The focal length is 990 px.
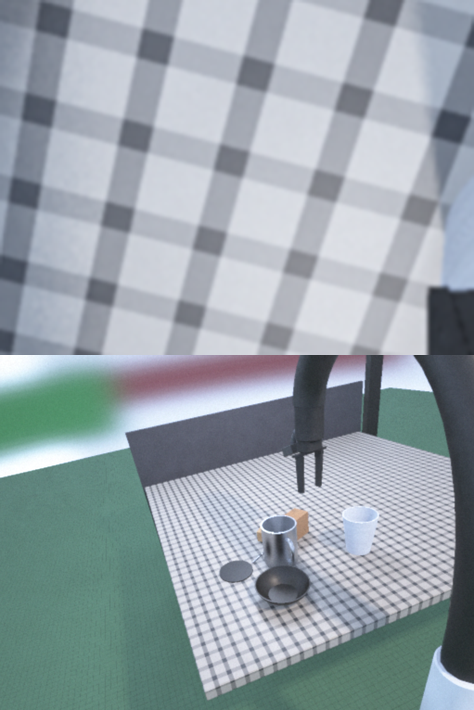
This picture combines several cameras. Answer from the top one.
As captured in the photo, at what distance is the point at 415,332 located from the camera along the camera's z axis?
314 millimetres

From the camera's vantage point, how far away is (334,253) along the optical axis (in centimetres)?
30.3

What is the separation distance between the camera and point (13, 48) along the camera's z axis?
28.1cm

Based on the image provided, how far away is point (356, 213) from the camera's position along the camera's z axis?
295 mm

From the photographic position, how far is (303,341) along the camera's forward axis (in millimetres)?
320

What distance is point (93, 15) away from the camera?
0.27 meters

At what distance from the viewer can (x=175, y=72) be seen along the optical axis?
279mm
